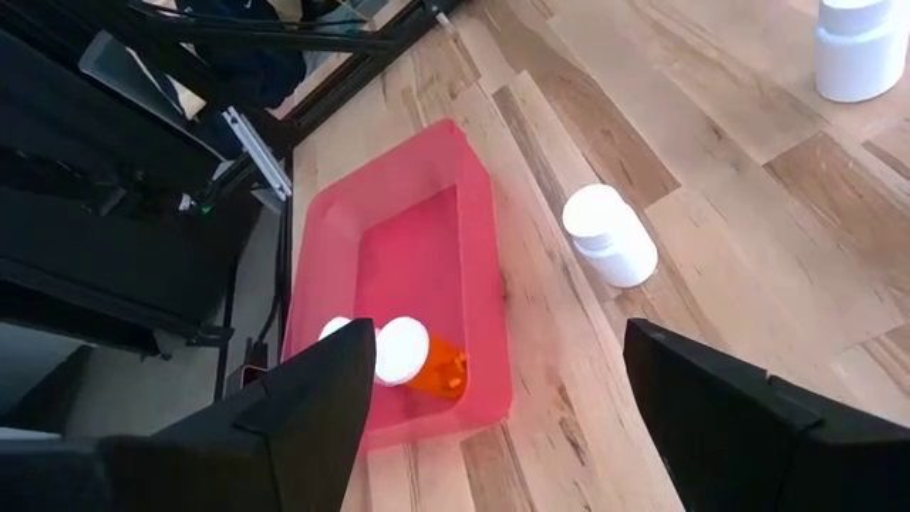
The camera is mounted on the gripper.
1. Would the white bottle @ x=602, y=222 make it through a 20 mm-wide passage? Write 1 for yes and 0 for no.
0
2. How much is the distance from the white bottle @ x=602, y=222 to the red basket @ x=400, y=260?
243 mm
3. As seen in the photo, which lies farther from the camera: the red basket or the white bottle @ x=602, y=222?
the red basket
